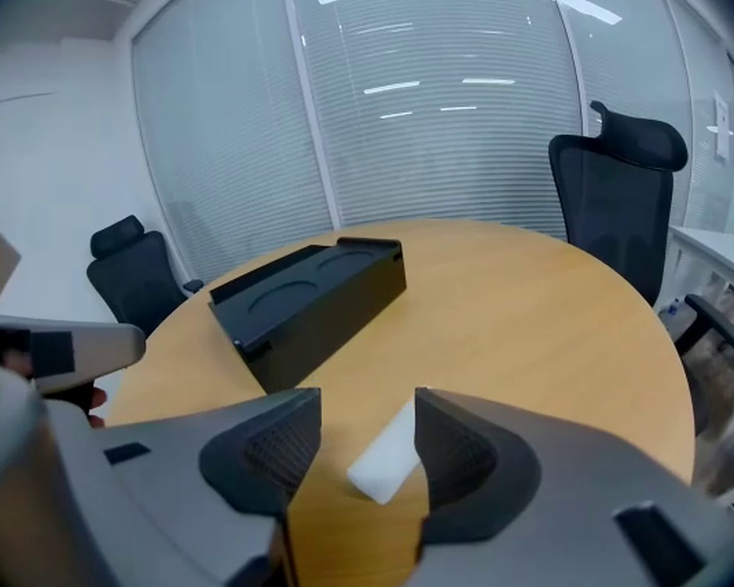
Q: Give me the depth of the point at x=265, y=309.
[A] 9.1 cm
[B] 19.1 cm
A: [B]
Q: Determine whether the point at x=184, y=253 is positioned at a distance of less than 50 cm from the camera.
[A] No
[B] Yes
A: [A]
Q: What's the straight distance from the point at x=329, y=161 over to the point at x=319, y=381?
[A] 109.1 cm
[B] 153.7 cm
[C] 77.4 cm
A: [C]
